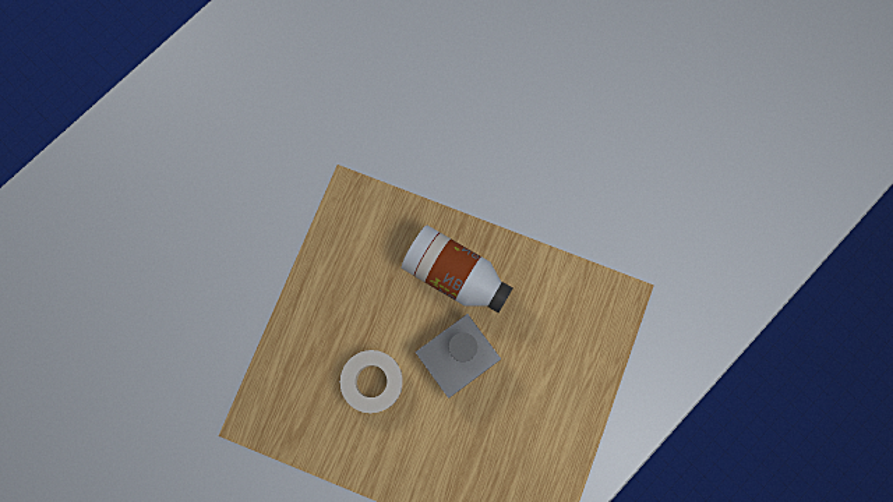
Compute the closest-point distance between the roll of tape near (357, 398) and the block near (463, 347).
2.2 centimeters.
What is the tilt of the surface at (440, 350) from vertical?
90 deg.
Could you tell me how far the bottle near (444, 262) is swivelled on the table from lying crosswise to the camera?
31 deg.
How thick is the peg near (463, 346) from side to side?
2.8 centimeters.
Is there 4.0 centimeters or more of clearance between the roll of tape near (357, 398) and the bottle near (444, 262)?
Yes.
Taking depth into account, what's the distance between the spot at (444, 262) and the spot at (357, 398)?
16.0 centimeters.
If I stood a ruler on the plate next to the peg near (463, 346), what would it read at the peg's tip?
1.2 centimeters.
